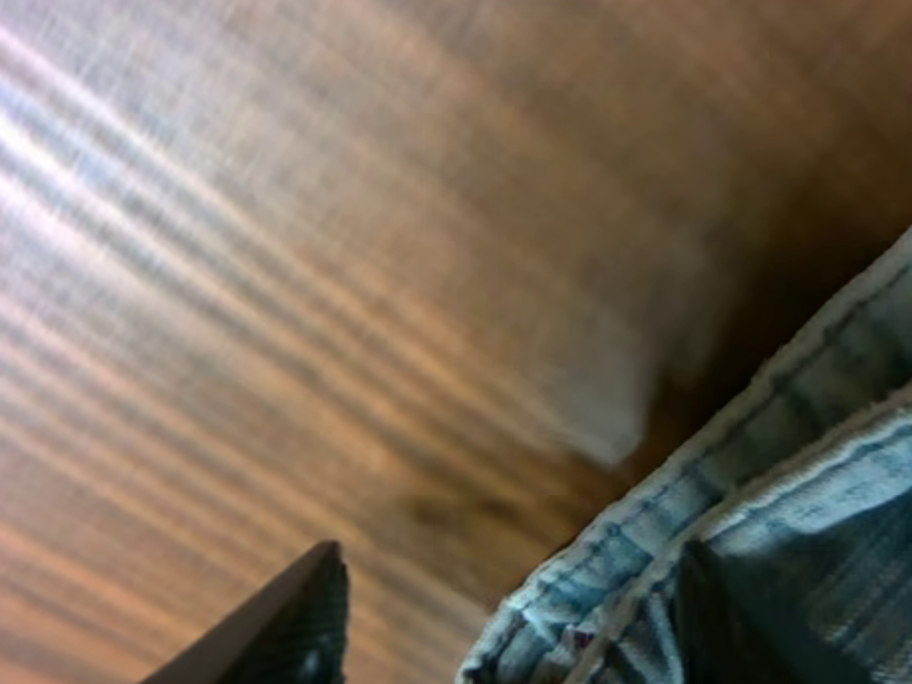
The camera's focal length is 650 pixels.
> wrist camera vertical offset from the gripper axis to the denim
up by 0.4 inches
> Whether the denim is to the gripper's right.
yes
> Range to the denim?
~3.8 inches
